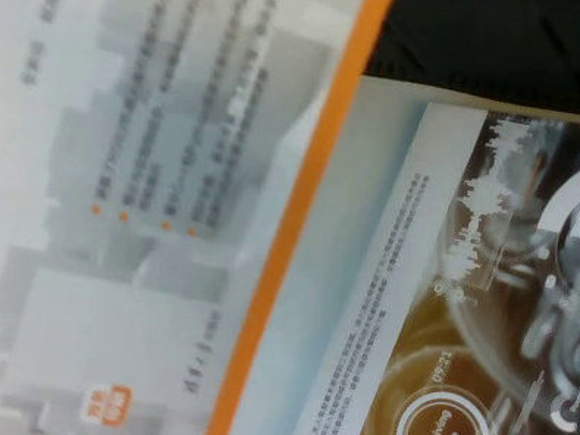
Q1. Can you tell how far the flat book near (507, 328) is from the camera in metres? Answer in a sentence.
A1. From where the picture was taken, the flat book near (507, 328) is about 0.344m away.

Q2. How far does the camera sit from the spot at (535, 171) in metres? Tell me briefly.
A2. The depth at the spot at (535, 171) is 0.363m.

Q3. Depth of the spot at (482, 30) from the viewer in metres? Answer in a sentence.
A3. The distance between the lens and the spot at (482, 30) is 0.333m.

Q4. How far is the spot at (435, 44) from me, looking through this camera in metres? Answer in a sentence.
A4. Seen from the camera, the spot at (435, 44) lies at a depth of 0.365m.

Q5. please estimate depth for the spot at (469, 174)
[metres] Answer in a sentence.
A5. The spot at (469, 174) has a depth from the camera of 0.380m.

